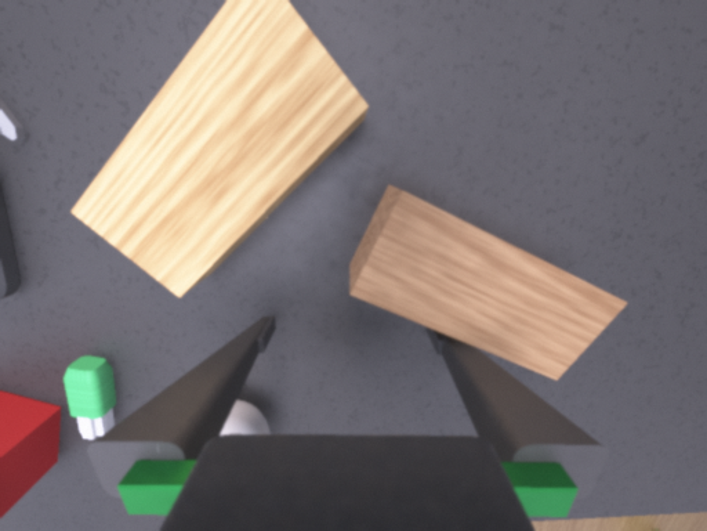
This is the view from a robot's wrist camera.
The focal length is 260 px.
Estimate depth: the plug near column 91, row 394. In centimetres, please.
12.6 cm

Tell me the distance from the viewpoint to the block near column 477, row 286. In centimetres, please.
8.8 cm

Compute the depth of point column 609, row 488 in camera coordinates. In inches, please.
6.8 in

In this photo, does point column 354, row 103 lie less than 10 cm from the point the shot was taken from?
yes

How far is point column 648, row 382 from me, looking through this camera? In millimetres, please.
142 mm

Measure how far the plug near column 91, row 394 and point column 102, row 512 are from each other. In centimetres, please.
12.1 cm

